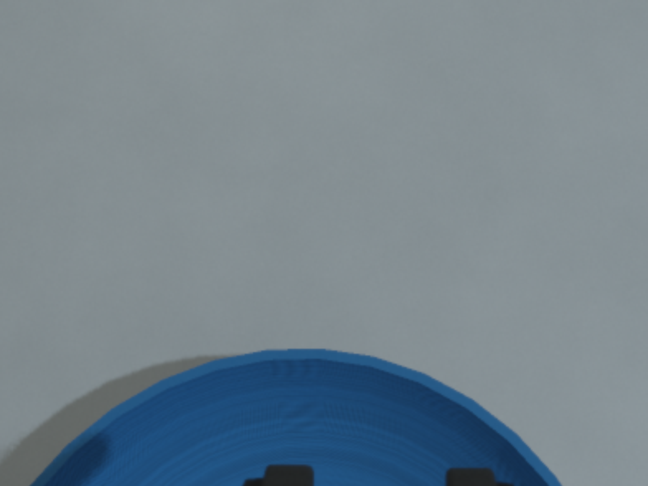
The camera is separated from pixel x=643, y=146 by 12.8 inches.
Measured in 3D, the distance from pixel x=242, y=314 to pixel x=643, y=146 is 6.2 inches.
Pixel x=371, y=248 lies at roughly 12.7 inches from the camera.
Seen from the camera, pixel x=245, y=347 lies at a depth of 12.3 inches.
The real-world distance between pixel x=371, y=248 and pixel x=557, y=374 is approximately 3.0 inches.
